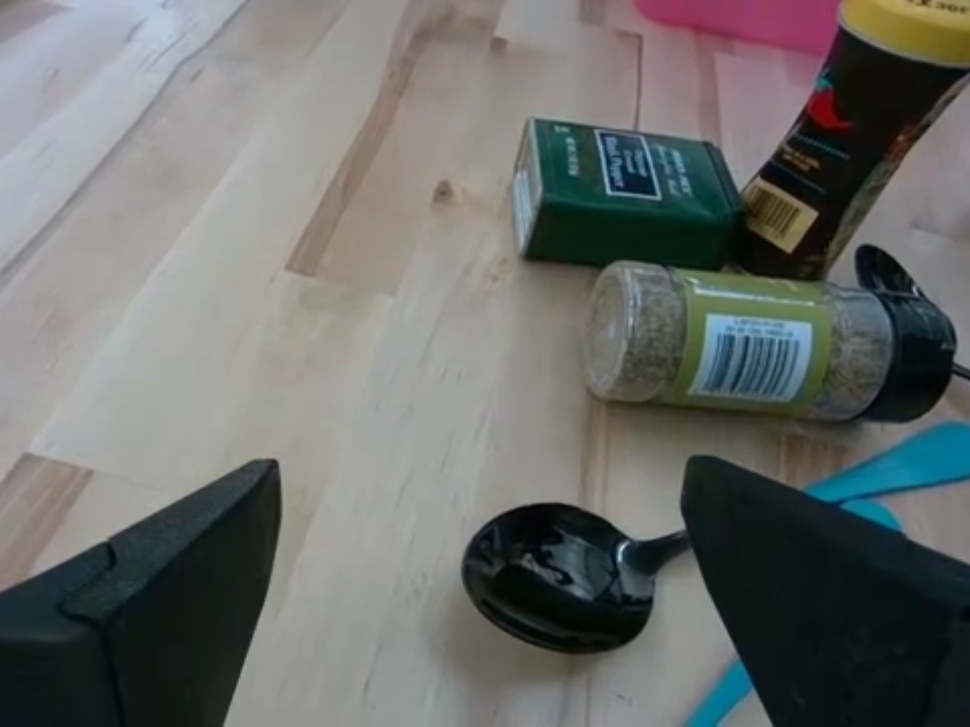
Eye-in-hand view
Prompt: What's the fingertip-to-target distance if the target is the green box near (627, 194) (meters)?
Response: approx. 0.172 m

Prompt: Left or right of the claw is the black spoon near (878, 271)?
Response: right

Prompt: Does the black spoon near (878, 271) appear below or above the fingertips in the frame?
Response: above

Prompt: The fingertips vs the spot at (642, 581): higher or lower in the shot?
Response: higher

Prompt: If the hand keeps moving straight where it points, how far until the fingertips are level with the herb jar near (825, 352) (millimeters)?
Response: approx. 90 mm

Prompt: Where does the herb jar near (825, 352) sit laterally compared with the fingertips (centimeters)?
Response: right 11.1 cm

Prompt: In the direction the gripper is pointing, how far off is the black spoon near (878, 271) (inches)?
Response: approx. 6.1 in

